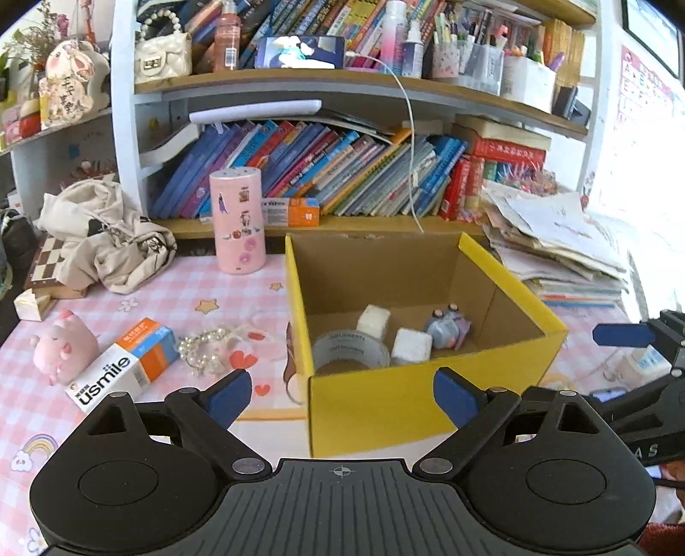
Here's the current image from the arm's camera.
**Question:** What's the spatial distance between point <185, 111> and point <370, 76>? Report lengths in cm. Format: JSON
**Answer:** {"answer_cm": 49.1}

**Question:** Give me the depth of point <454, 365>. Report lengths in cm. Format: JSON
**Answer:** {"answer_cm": 21.7}

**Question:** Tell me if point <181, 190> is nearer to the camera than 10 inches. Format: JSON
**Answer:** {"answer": false}

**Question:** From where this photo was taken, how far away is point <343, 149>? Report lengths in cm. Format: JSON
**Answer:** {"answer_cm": 56.5}

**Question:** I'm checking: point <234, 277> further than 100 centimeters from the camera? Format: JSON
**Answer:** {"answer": false}

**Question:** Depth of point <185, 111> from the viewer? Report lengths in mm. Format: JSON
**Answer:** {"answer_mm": 632}

